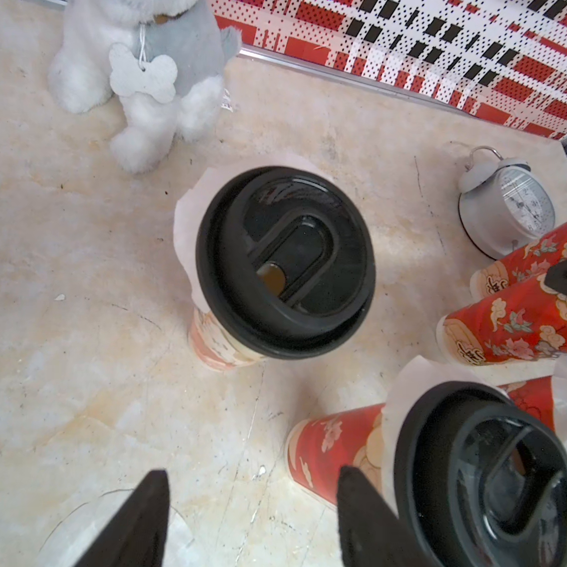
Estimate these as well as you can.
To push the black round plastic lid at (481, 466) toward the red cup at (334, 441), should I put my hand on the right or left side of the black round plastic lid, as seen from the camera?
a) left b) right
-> b
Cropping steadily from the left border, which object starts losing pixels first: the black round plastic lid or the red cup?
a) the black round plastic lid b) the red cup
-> b
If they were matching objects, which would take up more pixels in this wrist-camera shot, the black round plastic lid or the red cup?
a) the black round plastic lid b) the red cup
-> a
